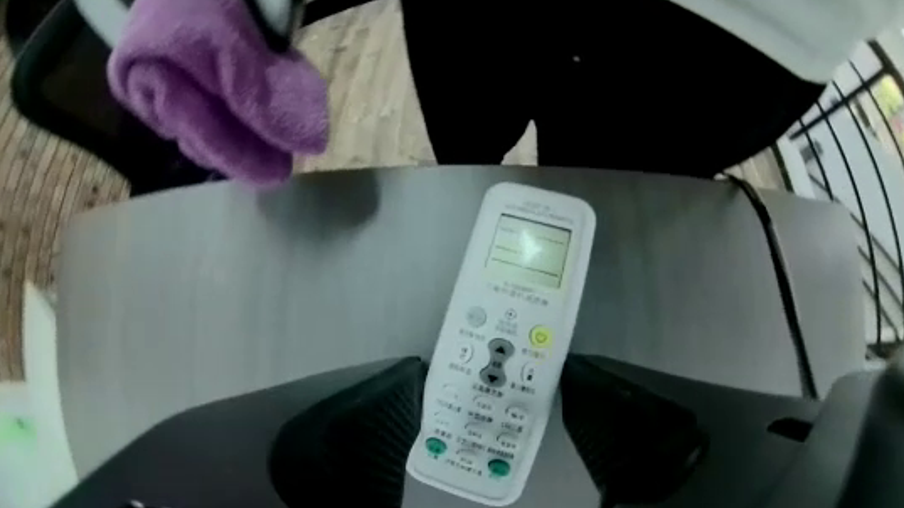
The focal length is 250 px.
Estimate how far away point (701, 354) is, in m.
0.114
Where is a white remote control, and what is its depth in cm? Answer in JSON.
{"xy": [512, 310], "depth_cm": 9.5}
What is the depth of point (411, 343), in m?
0.110
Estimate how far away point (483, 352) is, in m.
0.091
